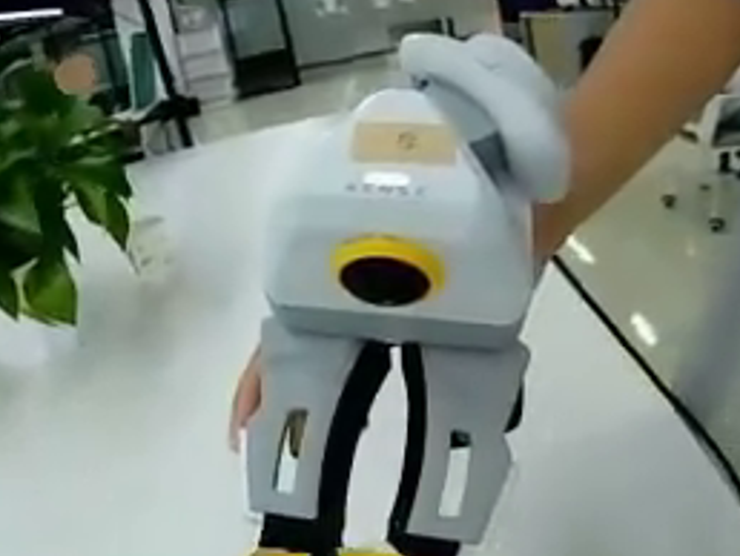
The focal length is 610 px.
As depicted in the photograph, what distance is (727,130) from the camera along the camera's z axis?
6.457 feet

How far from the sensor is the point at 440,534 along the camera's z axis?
16.1cm

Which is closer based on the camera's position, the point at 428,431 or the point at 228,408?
the point at 428,431

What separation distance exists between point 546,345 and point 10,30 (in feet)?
17.552

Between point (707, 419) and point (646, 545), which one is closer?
point (646, 545)

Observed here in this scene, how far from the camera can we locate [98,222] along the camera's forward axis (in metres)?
0.605

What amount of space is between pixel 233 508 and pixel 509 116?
0.346 meters

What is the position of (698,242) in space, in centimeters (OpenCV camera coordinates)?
(131.9, -14.2, 215.6)

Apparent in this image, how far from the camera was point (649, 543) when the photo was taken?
30.5 centimetres

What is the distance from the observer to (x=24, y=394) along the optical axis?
1.916 feet

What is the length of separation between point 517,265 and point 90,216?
22.27 inches

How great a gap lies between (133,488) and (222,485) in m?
0.076

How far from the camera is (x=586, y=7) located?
434.6 centimetres

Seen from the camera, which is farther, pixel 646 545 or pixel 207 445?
pixel 207 445

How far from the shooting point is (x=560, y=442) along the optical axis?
0.401m

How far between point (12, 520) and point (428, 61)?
46.6 cm

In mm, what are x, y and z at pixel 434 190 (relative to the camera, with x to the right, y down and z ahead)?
(15, -20, 140)

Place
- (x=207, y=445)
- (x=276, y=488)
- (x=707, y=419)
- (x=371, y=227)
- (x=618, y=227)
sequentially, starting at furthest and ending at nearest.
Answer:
(x=618, y=227), (x=207, y=445), (x=707, y=419), (x=276, y=488), (x=371, y=227)

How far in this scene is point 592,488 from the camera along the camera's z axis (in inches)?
14.02

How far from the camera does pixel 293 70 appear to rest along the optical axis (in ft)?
17.430

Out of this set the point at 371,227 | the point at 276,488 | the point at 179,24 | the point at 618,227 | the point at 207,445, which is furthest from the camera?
the point at 179,24

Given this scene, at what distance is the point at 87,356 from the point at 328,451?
560 millimetres

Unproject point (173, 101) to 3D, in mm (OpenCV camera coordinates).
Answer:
(-617, -566, 1790)
